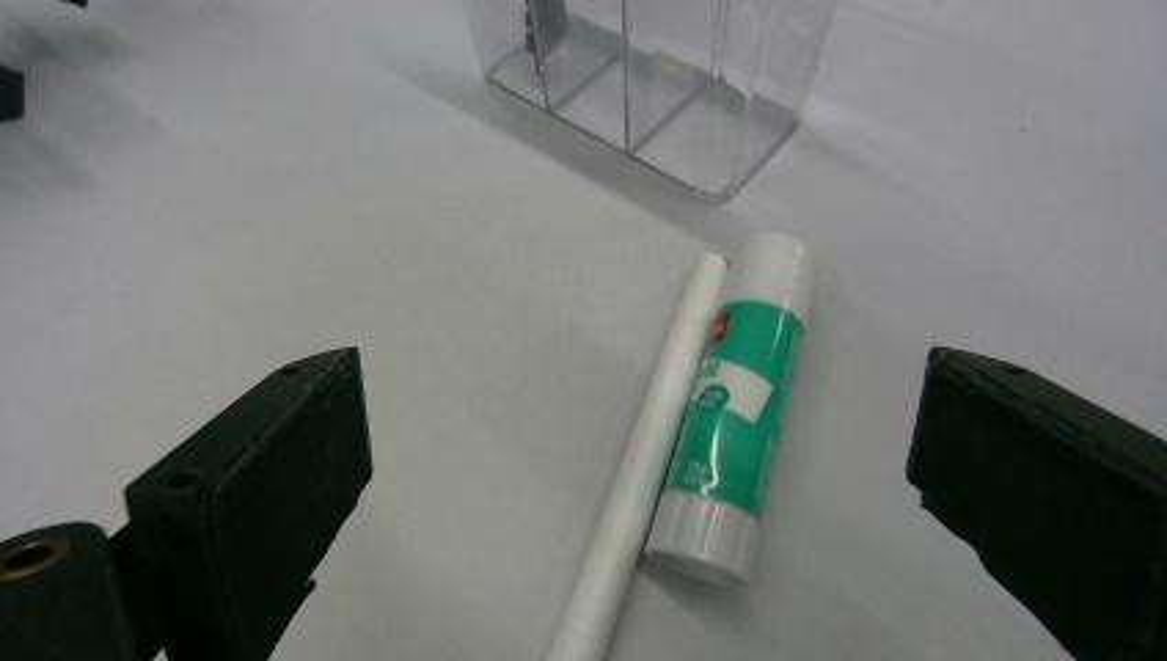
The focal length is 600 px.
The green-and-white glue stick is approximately 1 inch in width.
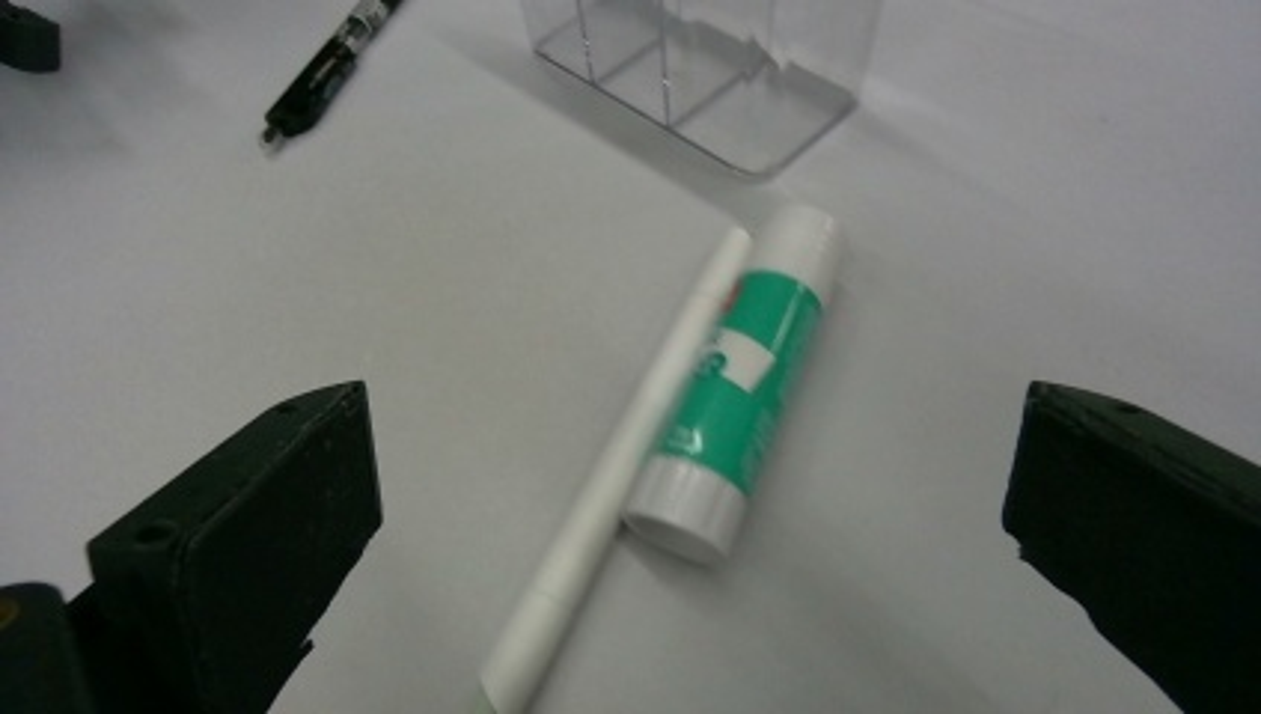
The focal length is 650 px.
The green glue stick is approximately 1 inch in width.
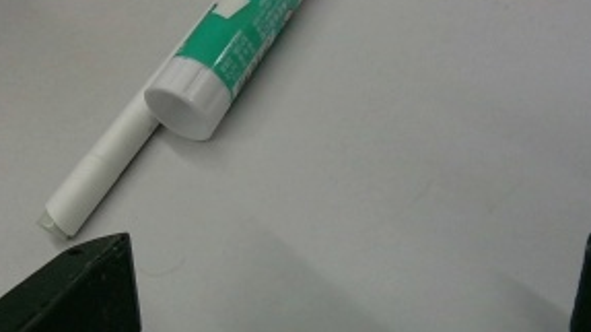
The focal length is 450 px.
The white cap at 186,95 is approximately 1 inch in width.
